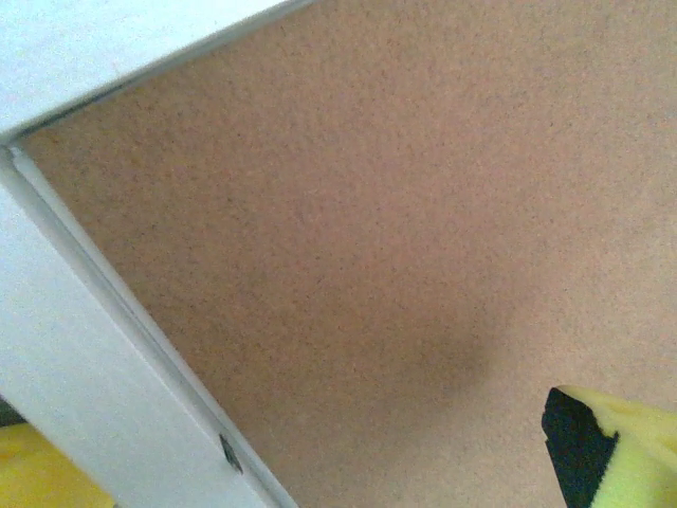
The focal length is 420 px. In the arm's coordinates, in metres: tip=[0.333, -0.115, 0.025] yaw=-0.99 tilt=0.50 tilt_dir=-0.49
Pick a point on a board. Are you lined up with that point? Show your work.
Board: pixel (402, 233)
Spot straight below the gripper: (314, 380)
Offset right in the picture ≈ 0.025 m
Offset up in the picture ≈ 0.036 m
Picture right, in the arm's axes = (cos(yaw), sin(yaw)) = (cos(-0.99), sin(-0.99)) = (0.549, -0.836)
Picture up, in the arm's axes = (-sin(yaw), cos(yaw)) = (0.836, 0.549)
Move = offset right × picture right + offset up × picture up = 0.025 × (0.549, -0.836) + 0.036 × (0.836, 0.549) = (0.044, -0.001) m
New position = tip + move = (0.333, -0.115) + (0.044, -0.001) = (0.377, -0.116) m
Length of the move = √(0.044² + (-0.001)²) = 0.044 m
Lined up (within 0.02 m)? 0.044 ≥ 0.02, so no
